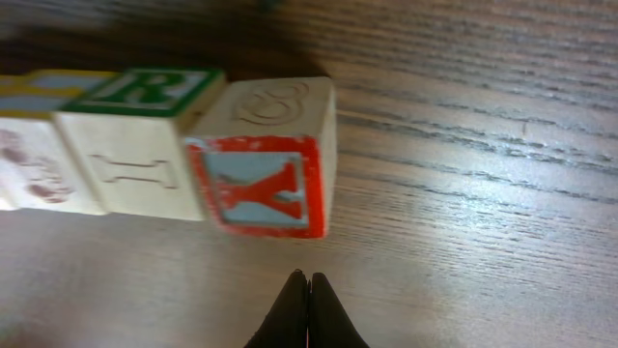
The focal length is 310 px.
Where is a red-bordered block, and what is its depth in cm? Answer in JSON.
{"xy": [258, 173], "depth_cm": 6.6}
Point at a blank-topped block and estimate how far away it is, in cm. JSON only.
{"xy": [263, 139], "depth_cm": 6.1}
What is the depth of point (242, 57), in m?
0.08
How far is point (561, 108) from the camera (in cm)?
7.9
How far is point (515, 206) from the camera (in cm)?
10.0
